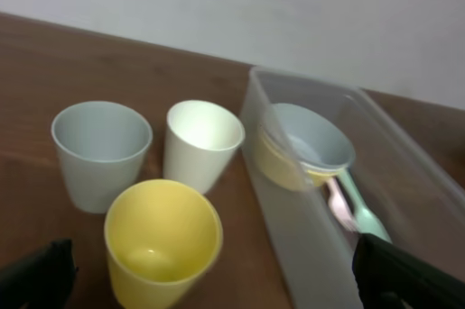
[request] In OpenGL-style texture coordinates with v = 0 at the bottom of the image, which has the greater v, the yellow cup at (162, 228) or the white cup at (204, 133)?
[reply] the white cup
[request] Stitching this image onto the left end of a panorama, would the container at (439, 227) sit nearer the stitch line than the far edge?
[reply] yes
